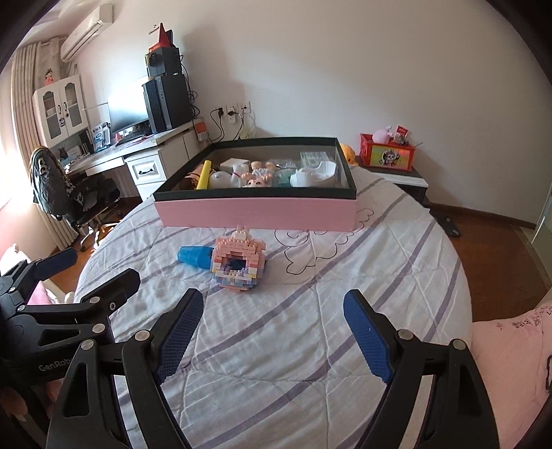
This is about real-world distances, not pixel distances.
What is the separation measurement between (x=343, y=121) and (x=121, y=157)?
1429 millimetres

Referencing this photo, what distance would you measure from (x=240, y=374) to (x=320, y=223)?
19.0cm

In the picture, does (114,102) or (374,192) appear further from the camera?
(114,102)

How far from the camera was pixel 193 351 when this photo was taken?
155 millimetres

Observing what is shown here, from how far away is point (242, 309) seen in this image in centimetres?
18.8

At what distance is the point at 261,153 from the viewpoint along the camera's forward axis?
17.33 inches

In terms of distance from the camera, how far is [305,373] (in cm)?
13.6

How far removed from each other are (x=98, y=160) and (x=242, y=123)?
107.7cm

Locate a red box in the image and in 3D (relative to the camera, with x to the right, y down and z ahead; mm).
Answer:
[386, 155], at (685, -481, 1071)

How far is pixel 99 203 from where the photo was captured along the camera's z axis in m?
1.323

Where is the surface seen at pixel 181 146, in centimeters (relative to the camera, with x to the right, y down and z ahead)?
(-56.2, -55.4, 115.0)

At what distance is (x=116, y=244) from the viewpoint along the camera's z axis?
0.912ft

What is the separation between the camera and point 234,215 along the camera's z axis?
272mm

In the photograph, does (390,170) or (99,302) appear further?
(390,170)

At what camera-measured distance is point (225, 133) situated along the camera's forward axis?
1.365 meters

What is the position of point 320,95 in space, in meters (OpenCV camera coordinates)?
(0.305, -0.891, 1.106)

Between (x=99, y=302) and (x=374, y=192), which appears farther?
(x=374, y=192)

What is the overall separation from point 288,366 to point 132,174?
4.534 feet

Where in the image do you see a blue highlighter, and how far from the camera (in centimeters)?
(195,257), 22.7 centimeters
